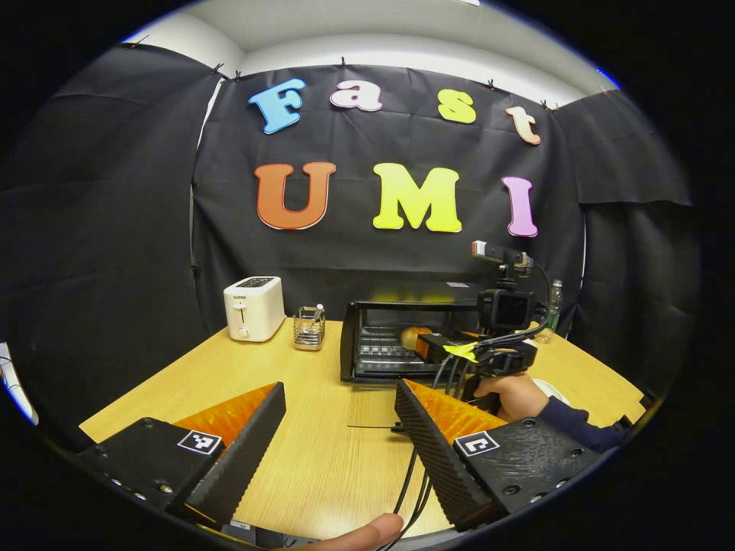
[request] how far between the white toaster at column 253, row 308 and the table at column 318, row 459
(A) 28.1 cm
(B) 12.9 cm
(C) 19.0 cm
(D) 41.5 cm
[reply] D
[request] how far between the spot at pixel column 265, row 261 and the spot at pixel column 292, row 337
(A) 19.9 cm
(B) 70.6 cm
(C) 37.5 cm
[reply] C
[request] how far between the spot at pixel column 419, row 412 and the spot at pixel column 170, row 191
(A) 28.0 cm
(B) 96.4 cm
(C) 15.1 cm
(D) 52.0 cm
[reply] B
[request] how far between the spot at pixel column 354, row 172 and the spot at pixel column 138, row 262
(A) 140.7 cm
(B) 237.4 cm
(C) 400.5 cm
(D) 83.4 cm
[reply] D
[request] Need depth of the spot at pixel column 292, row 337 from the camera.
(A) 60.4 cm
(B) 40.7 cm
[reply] A
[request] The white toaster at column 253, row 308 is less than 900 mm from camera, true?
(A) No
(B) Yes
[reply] B
